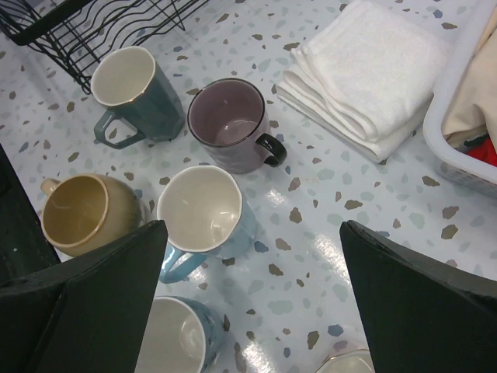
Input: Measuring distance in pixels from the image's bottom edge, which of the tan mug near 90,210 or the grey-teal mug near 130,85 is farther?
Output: The grey-teal mug
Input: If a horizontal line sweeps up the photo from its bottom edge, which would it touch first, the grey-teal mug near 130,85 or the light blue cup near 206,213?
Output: The light blue cup
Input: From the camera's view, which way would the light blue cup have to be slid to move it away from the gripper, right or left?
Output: Left
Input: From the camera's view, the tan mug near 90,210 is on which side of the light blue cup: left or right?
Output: Left
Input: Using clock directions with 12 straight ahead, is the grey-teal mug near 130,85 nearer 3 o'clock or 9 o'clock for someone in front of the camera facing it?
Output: 3 o'clock
